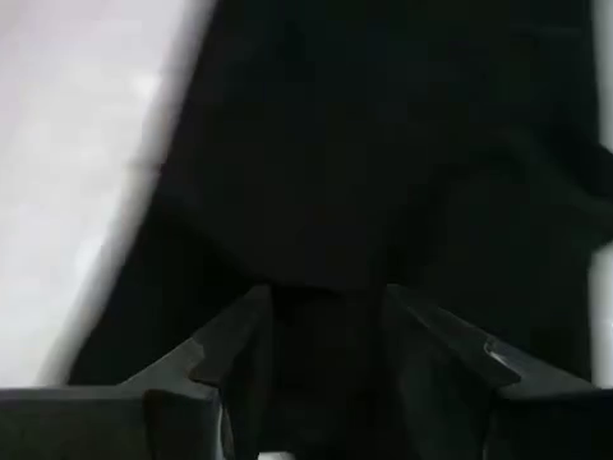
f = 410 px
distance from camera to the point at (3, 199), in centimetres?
21.9 cm
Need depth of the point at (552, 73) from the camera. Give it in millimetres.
224 mm
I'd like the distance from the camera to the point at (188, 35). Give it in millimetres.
239 mm
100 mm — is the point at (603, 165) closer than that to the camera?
Nope
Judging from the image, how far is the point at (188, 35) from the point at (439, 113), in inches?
5.9 in
